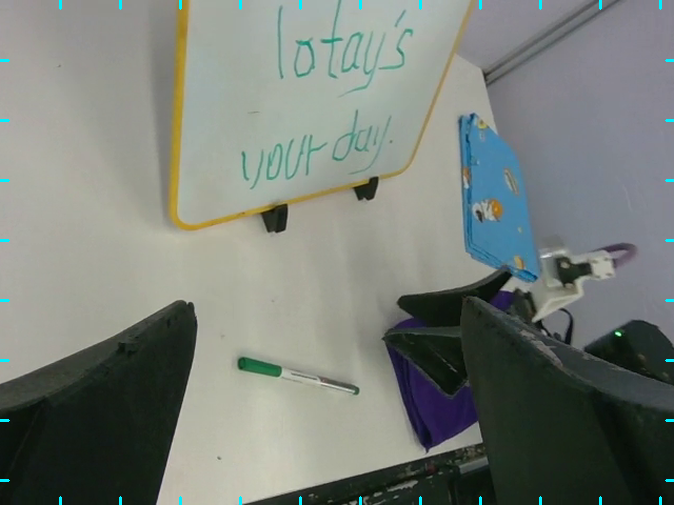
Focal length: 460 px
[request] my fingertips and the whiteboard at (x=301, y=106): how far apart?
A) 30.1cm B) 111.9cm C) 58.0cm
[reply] A) 30.1cm
